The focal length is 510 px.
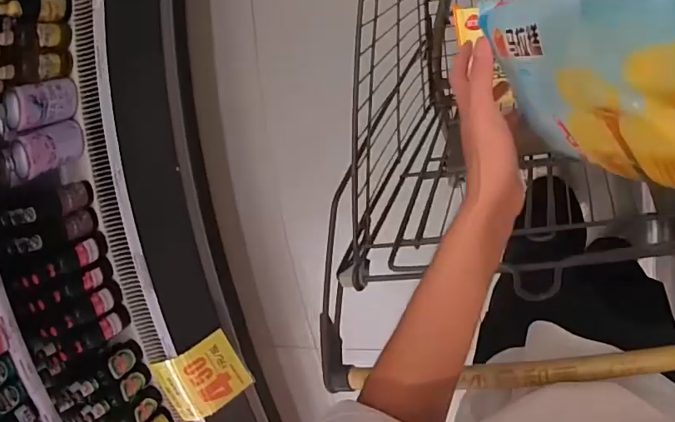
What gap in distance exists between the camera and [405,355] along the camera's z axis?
0.387m

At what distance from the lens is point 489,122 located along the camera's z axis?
1.178ft

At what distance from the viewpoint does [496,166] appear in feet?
1.188

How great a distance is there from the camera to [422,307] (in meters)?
0.385

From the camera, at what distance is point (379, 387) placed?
15.34 inches

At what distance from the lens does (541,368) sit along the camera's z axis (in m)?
0.463

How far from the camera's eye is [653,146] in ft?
0.744

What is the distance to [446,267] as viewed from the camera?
0.378 meters

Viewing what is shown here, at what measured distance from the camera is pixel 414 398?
368 millimetres
